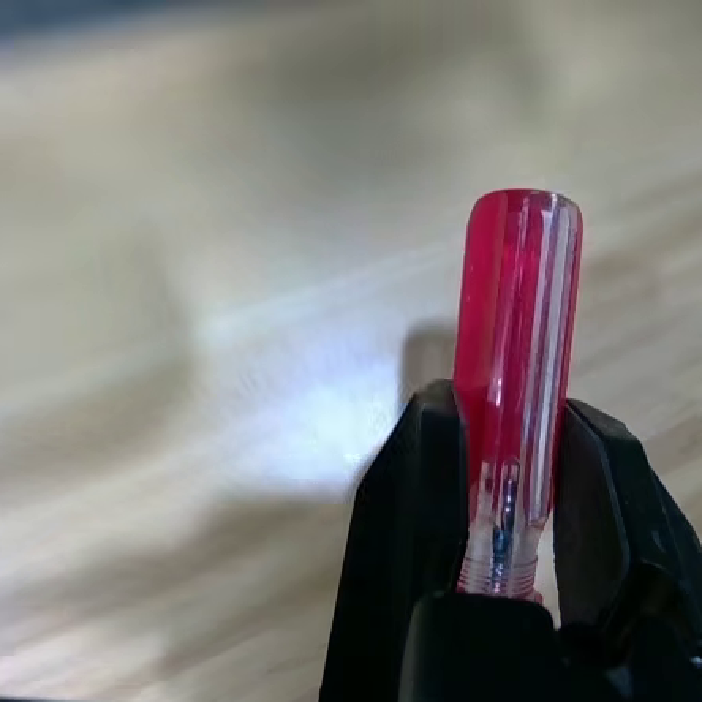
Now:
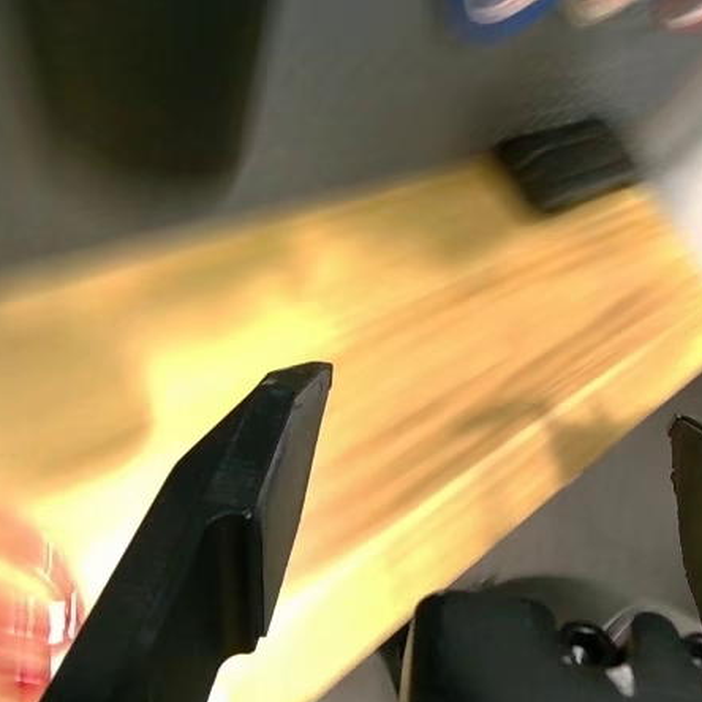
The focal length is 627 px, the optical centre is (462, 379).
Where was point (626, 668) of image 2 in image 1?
on the gripper
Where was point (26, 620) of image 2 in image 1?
out of view
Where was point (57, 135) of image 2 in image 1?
out of view
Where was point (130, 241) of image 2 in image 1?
out of view
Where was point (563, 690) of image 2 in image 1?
on the gripper
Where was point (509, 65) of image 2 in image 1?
out of view
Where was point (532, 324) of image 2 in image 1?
out of view
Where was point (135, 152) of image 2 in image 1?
out of view
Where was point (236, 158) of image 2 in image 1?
out of view
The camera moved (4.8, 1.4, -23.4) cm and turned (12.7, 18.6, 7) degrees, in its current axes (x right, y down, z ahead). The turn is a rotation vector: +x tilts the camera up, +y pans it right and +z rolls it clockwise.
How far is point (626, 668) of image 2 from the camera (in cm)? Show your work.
Same point in image 1: it moves with the camera, so can't triangulate
Depth by eye: about 6.0 cm
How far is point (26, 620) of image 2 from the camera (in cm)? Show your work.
Same point in image 1: out of view, so can't triangulate
Depth by eye: about 30.8 cm
